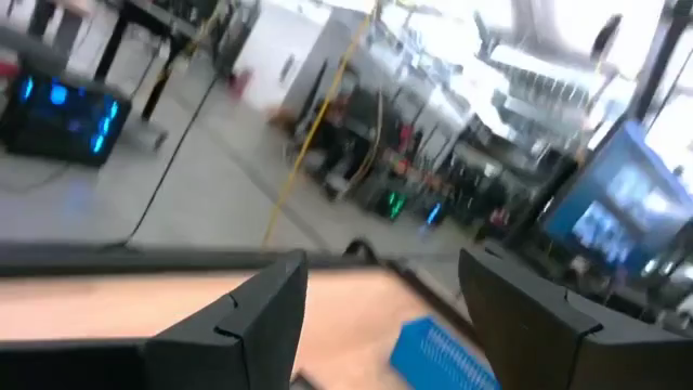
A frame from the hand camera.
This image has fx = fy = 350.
[request] to reach the blue slatted plastic tray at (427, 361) do the jaws go right?
[reply] Yep.
[request] I need the approach-axis distance from the fingertips to the blue slatted plastic tray.
[reply] Looks like 0.253 m.
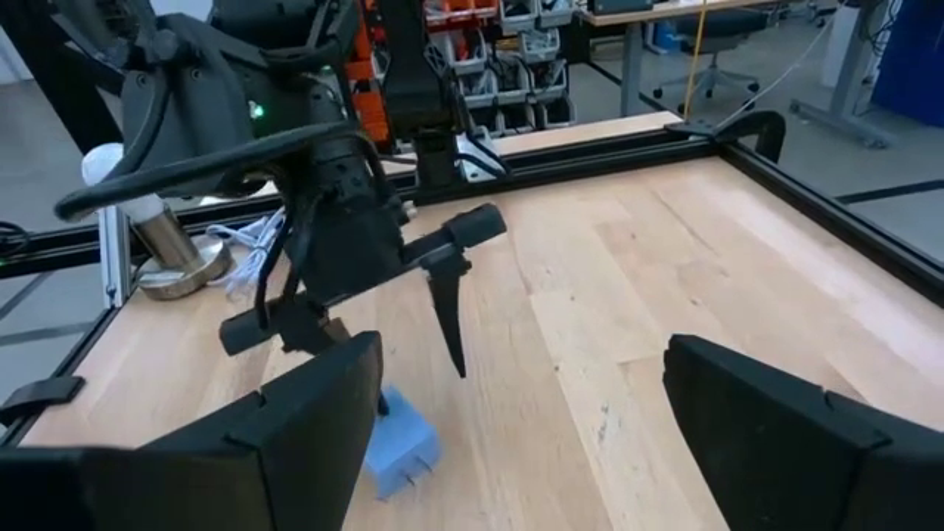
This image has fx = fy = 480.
[request] to reach the blue block at (404, 452) do the jaws go right?
[reply] Nope.
[request] I need the approach-axis distance from the fingertips to the blue block at (404, 452).
[reply] Looks like 0.134 m.
